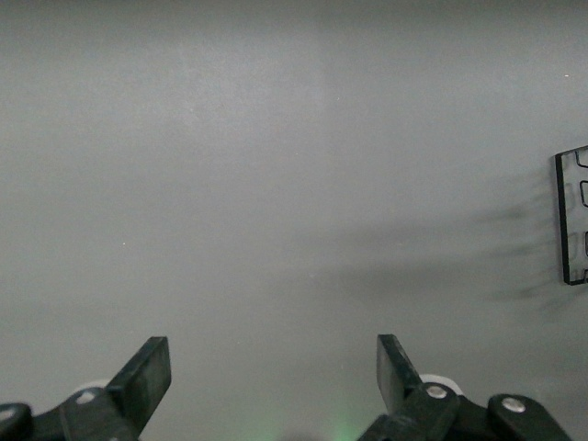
Report the depth value at the spot at pixel x=7, y=197. Measure in centimetres.
Somewhere near 59.0 centimetres.
please estimate depth for the spot at pixel x=76, y=172
Measure in centimetres.
58.0 centimetres from the camera.
Could you estimate how far the spot at pixel x=220, y=404 is from the camera, in centimetres?
I'd estimate 66.9 centimetres.
what depth is the spot at pixel x=66, y=277 at
Measure in centimetres.
It's 61.9 centimetres away.
What's the distance to the spot at pixel x=256, y=228 from the camera position, in centimetres?
59.6 centimetres.
